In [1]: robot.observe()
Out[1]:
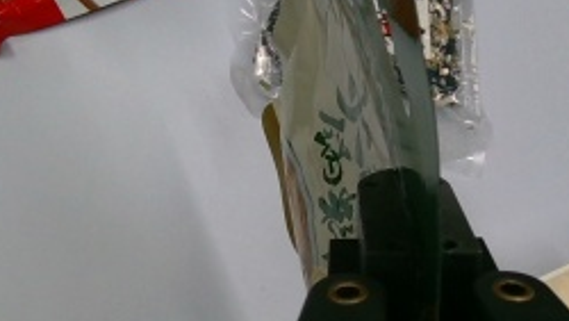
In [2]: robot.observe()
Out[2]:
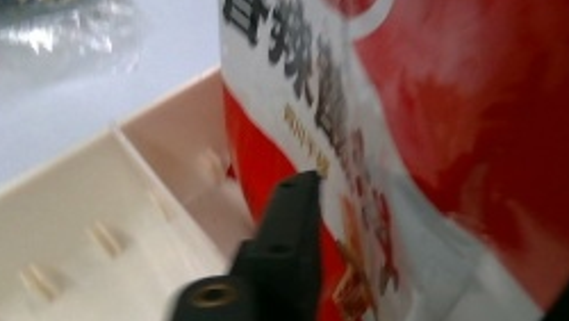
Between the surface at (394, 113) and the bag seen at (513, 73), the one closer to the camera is the bag seen at (513, 73).
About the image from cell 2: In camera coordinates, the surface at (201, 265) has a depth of 19.7 cm.
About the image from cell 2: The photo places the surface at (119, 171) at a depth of 18.6 cm.
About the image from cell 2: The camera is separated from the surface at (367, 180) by 7.6 cm.
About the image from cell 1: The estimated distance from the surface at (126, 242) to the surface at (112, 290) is 2.8 cm.
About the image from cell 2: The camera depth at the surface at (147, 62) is 27.1 cm.
